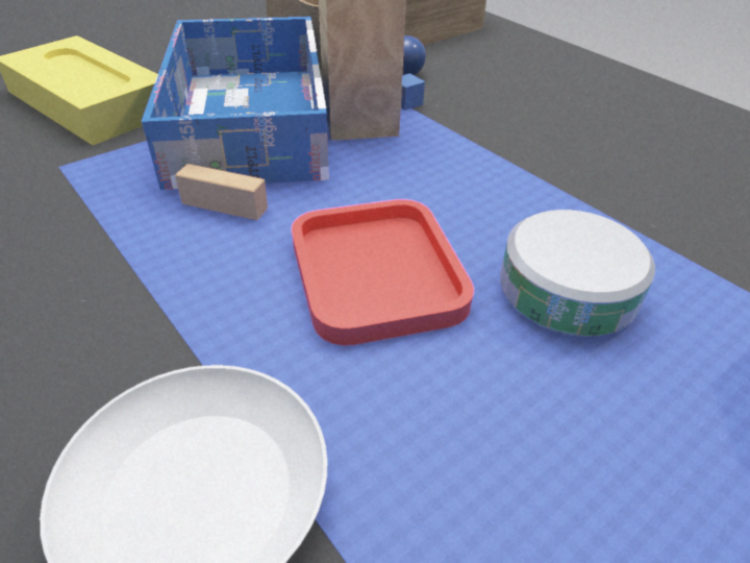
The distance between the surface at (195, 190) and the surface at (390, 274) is 15.8 centimetres.
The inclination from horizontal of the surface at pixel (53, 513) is 59°.
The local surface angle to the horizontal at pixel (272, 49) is 90°.
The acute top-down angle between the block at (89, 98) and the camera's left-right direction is 41°.
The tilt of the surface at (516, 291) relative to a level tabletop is 90°.
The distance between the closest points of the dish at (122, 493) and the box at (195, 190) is 15.0 centimetres.
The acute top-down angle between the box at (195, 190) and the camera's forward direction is 72°.
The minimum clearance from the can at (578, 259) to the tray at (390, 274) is 2.1 centimetres.
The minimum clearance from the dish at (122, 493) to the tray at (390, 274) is 4.9 centimetres.
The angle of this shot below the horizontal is 42°.
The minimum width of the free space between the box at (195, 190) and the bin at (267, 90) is 0.7 centimetres.
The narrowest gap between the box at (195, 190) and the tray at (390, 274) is 3.4 centimetres.
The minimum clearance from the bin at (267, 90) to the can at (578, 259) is 15.9 centimetres.
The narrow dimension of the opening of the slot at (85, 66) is 3.0 centimetres.
